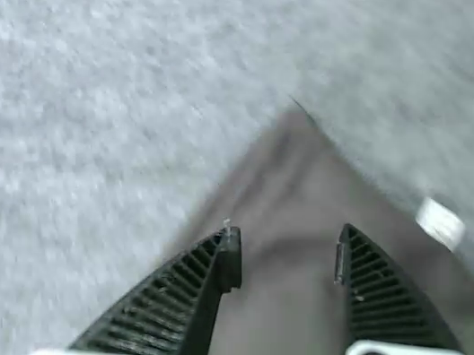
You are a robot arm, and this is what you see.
After flipping this image so left swaps with right, is the white tag at (440, 222) on the right or left?
Answer: Left
Is the white tag at (440, 222) closer to the image's right edge than to its left edge?
Answer: Yes
